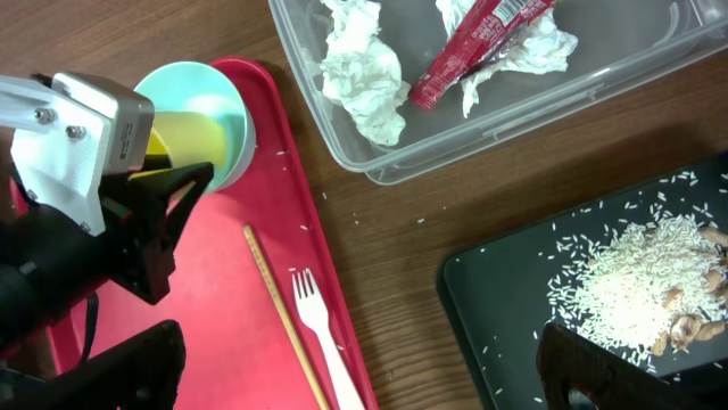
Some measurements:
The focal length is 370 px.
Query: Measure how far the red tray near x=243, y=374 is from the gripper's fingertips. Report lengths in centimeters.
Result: 29.9 cm
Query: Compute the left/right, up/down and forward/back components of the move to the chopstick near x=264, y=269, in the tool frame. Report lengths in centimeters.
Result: left 9.1 cm, down 12.6 cm and forward 21.3 cm
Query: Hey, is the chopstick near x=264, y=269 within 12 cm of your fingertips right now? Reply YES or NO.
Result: NO
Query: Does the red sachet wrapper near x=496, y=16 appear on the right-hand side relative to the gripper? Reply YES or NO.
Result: YES
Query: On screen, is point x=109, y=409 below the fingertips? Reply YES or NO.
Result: YES
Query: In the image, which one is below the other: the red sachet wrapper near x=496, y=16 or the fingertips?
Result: the fingertips
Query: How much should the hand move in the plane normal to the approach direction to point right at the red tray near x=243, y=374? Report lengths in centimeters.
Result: left 11.0 cm and down 21.7 cm
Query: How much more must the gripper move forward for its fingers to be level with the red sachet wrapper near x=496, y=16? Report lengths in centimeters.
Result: 25.5 cm
